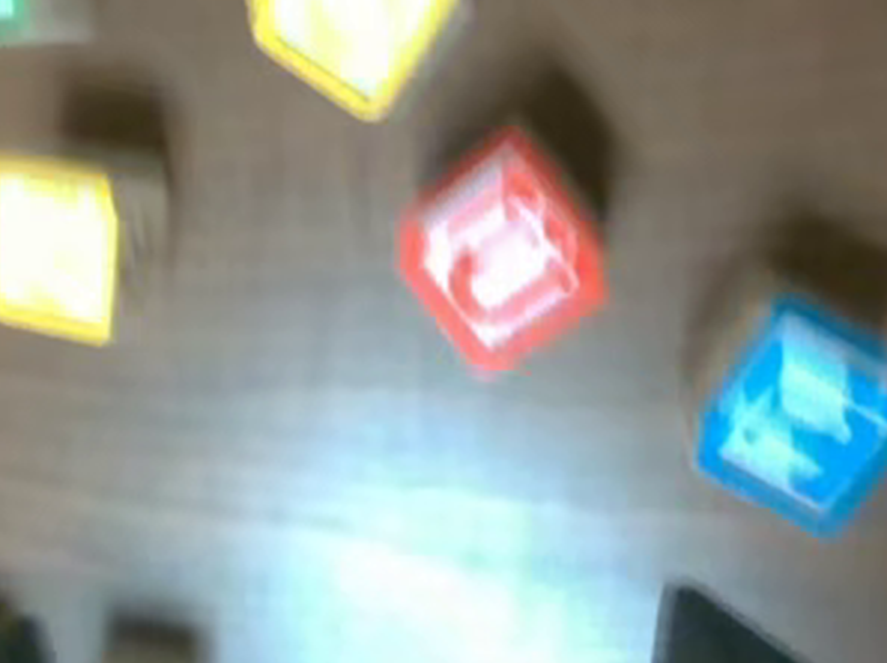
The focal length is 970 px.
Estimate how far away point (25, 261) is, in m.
0.206
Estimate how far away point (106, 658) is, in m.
0.268
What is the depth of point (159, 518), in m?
0.252
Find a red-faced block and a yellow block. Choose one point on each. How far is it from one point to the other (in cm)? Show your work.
Red-faced block: at (503, 255), depth ≈ 18.1 cm
Yellow block: at (52, 225), depth ≈ 20.2 cm
Difference across the image ≈ 9.1 cm
Depth difference = 20.2 - 18.1 = 2.1 cm
Distance = √(difference across the image² + depth difference²) = √(9.1² + 2.1²) = 9.3 cm
